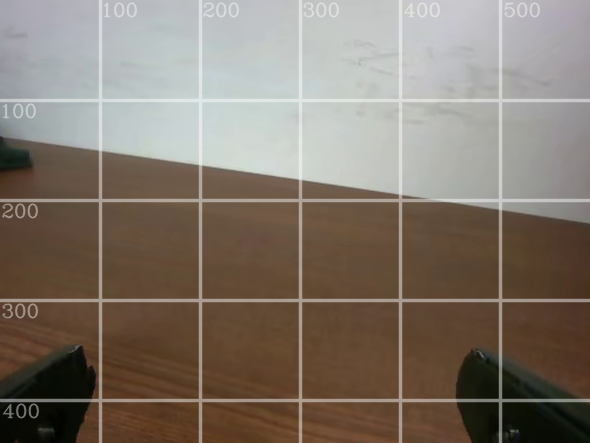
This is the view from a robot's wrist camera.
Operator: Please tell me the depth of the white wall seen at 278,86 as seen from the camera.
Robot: 22.7 in
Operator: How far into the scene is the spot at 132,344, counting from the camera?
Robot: 12.4 in
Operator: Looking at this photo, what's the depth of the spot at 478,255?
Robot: 19.2 in
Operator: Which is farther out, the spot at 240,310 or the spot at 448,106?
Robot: the spot at 448,106
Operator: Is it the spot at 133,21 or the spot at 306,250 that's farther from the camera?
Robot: the spot at 133,21
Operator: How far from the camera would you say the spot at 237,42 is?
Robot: 21.9 in
